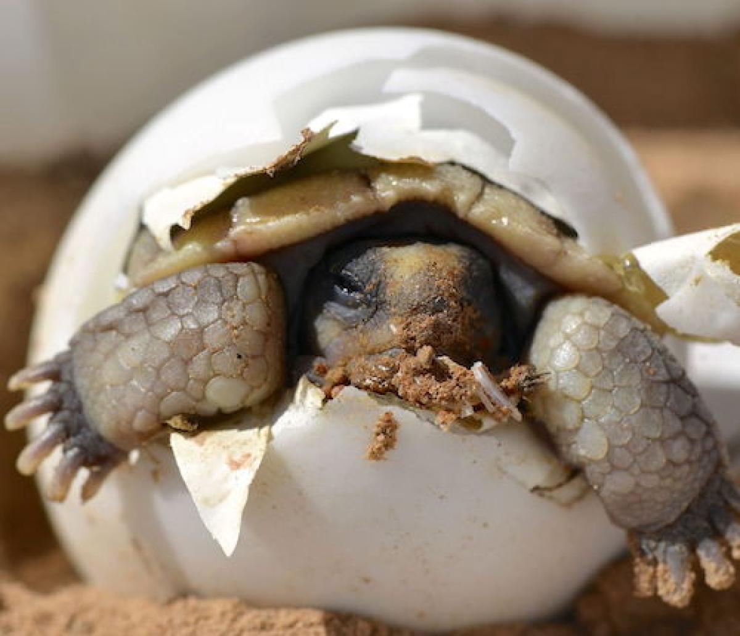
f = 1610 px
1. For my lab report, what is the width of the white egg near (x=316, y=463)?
3.9cm
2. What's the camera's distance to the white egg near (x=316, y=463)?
10.0cm
